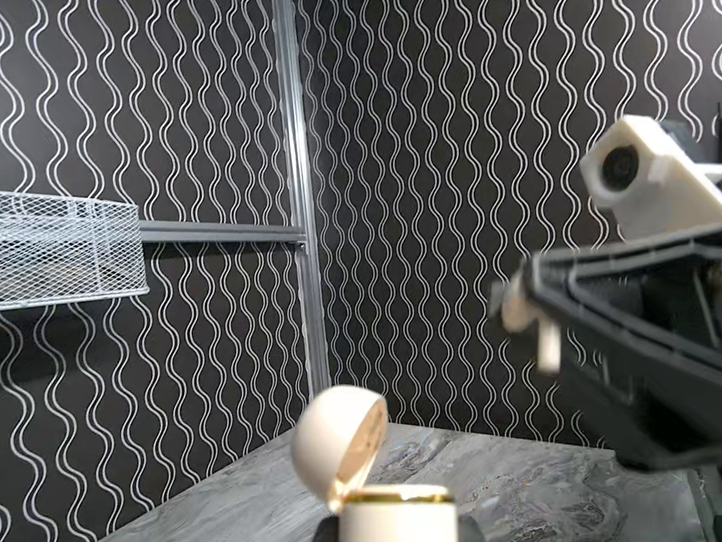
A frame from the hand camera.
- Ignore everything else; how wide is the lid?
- 2.0 cm
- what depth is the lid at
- 9.1 cm
